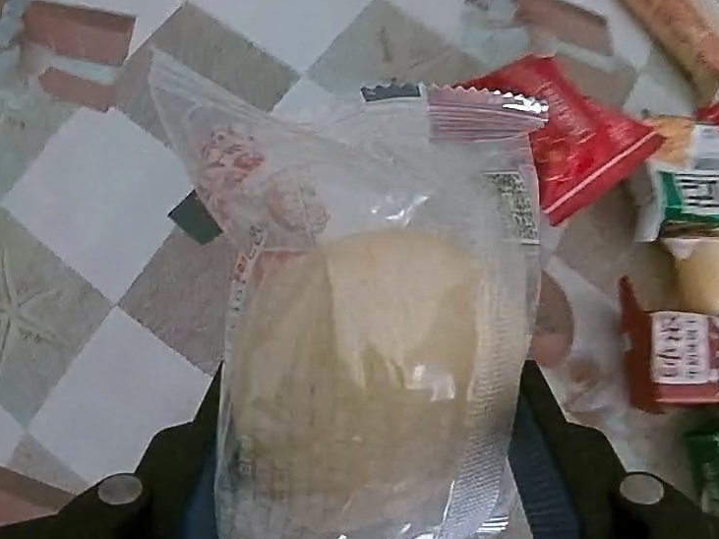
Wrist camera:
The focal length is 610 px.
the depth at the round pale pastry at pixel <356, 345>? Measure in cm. 9.2
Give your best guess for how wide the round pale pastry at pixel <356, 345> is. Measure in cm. 4.3
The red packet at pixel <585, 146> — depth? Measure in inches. 8.7
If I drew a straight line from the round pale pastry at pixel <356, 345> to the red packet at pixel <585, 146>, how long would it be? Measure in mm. 162
